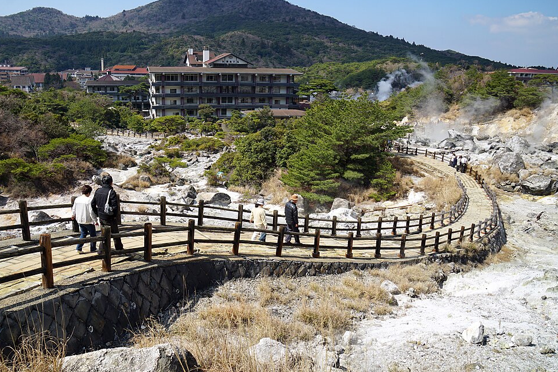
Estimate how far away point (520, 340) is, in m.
6.62
